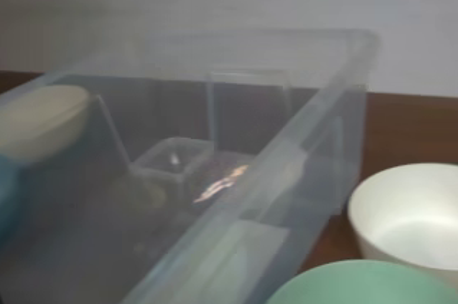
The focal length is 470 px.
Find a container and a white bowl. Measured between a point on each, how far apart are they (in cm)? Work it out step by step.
Container: at (158, 225), depth ≈ 42.4 cm
White bowl: at (27, 129), depth ≈ 42.2 cm
Gap in the image plane ≈ 14.7 cm
Depth gap = 42.4 - 42.2 = 0.2 cm
Straight-line distance = √(gap in the image plane² + depth gap²) = √(14.7² + 0.2²) = 14.7 cm
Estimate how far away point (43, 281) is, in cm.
37.8
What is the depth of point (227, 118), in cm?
51.5
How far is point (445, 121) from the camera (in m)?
0.529
